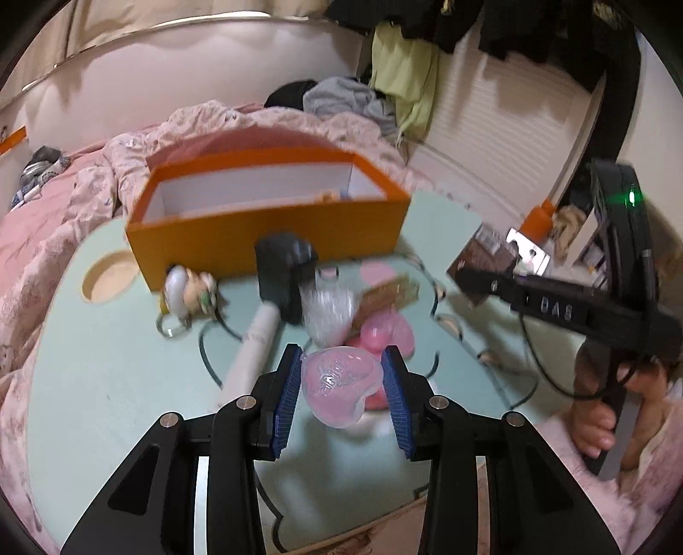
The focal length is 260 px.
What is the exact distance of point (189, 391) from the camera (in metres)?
0.137

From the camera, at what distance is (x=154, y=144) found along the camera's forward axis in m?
0.628

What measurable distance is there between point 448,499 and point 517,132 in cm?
86.5

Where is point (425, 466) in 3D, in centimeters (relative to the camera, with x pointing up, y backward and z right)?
(-11.0, -12.6, 5.2)

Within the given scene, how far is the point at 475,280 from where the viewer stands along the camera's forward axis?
0.177m

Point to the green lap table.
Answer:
(107, 363)

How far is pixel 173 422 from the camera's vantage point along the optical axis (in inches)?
2.33

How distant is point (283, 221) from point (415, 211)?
22.5 centimetres

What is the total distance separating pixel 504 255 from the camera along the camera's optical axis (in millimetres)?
166

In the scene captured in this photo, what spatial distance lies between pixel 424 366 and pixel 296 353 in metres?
0.111

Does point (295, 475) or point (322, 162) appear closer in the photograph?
point (295, 475)

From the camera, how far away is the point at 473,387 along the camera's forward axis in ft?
0.555

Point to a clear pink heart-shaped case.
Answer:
[337,384]

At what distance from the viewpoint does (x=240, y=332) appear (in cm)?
17.6

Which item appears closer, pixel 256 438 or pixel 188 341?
pixel 256 438

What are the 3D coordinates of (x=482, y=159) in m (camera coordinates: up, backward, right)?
(0.409, -0.689, 0.462)

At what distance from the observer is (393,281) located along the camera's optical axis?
213 millimetres

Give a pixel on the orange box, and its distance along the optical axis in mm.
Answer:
(265, 214), 177 mm

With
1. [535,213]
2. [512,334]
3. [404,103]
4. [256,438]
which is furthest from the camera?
[404,103]

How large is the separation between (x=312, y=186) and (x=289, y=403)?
27.8cm
